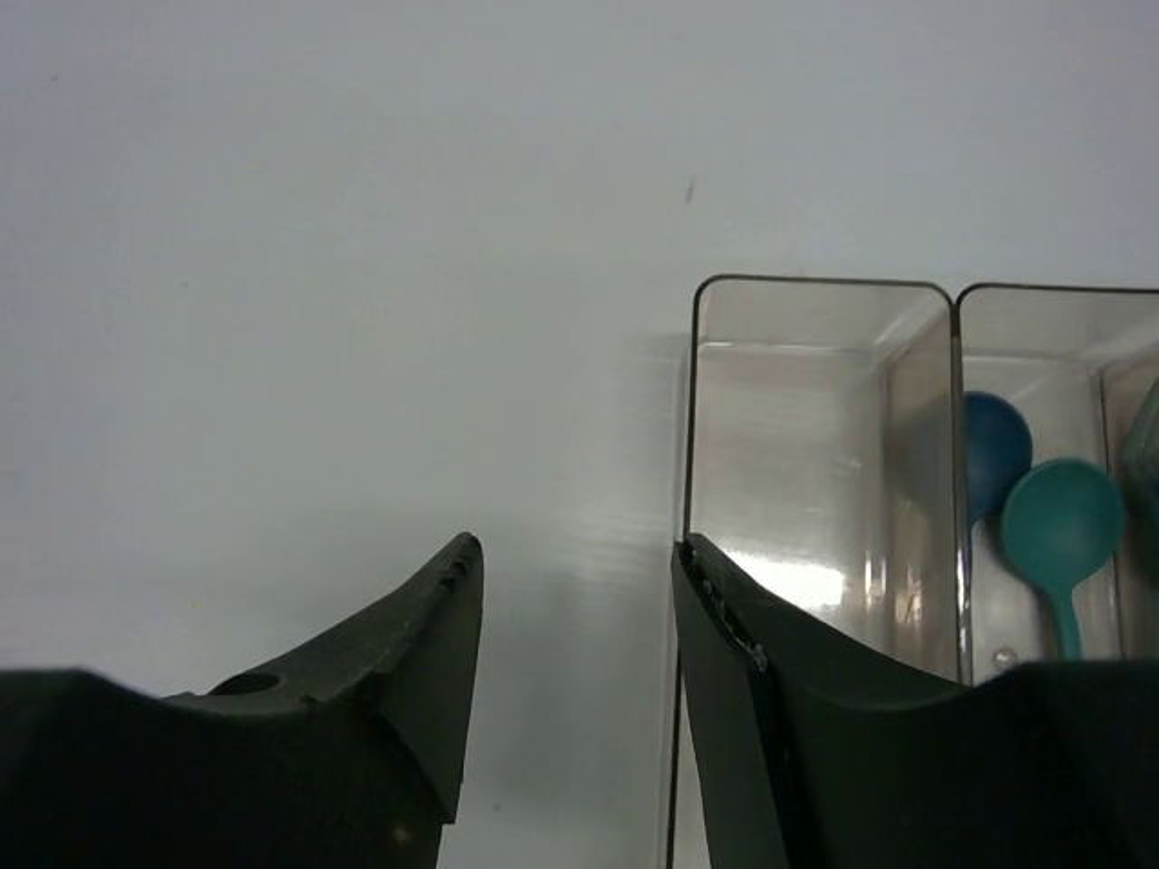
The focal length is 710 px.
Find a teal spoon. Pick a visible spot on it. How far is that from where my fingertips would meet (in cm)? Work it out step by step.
Where the fingertips would meet: pixel (578, 551), depth ≈ 14.9 cm
Teal spoon: pixel (1060, 529), depth ≈ 23.8 cm
Ahead = object depth − fingertip depth = 23.8 − 14.9 = 8.9 cm
Right of the fingertips ≈ 16.2 cm
Down from the fingertips ≈ 0.7 cm
Total distance = √(ahead² + right² + down²) = √(8.9² + 16.2² + 0.7²) = 18.5 cm
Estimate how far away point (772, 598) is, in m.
0.105
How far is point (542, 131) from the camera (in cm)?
29.6
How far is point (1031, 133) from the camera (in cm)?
28.1
